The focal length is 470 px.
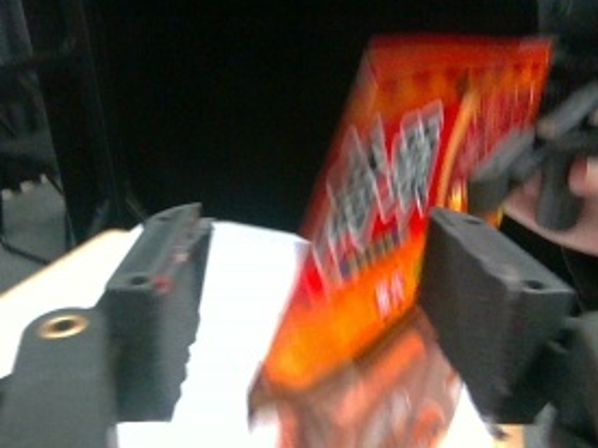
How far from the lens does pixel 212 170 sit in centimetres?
151.9

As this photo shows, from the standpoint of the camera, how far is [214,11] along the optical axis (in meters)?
1.308

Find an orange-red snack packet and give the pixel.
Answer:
(396, 185)

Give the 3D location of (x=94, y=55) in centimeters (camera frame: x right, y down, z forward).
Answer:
(-60.8, -50.1, 136.8)

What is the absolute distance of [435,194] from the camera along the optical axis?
0.179 m

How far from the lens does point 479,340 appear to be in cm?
8.4

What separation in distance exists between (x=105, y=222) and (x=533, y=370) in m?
1.650

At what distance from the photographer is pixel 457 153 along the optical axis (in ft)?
0.606

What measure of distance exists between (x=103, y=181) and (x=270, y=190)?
0.561 meters

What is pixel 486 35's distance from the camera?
1.104 metres

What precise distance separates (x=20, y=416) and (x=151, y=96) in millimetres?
1555

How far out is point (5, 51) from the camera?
87.82 inches

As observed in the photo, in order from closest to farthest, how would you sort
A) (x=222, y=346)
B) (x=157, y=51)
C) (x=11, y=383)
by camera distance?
1. (x=11, y=383)
2. (x=222, y=346)
3. (x=157, y=51)

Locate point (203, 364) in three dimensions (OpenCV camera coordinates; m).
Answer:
(-0.091, 0.133, 0.442)

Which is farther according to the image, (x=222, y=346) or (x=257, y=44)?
(x=257, y=44)

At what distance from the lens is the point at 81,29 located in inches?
53.12

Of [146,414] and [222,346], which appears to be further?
[222,346]

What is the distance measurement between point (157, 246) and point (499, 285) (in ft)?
0.191
